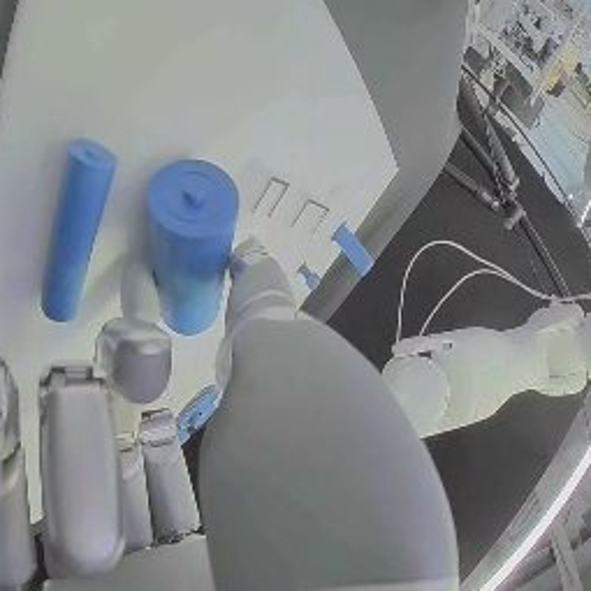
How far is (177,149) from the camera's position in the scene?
0.346 ft

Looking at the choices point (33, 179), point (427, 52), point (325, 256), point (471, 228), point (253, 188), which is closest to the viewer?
point (33, 179)

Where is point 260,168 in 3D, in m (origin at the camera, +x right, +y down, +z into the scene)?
(-0.016, -0.052, 0.156)

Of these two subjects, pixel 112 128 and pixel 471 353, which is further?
pixel 471 353

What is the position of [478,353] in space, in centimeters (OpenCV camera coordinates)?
(26.3, 5.5, 41.6)

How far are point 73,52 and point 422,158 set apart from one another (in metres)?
0.498

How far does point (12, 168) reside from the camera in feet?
0.187

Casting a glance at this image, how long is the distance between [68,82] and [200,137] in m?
0.056

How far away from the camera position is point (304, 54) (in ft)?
0.425

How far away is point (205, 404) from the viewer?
34.6cm

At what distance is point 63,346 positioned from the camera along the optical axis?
0.111 meters

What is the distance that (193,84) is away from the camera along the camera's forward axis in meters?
0.094

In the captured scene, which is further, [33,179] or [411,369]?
[411,369]

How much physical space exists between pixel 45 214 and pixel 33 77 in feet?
0.116

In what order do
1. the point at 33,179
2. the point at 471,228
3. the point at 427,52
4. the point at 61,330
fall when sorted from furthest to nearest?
the point at 471,228, the point at 427,52, the point at 61,330, the point at 33,179

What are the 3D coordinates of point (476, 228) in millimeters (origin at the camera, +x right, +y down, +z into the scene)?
(451, -141, 732)

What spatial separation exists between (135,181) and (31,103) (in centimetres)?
4.6

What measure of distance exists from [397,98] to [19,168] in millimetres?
270

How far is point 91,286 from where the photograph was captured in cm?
10.7

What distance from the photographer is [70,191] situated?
67 mm

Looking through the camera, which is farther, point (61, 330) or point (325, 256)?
point (325, 256)

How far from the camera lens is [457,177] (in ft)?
2.409
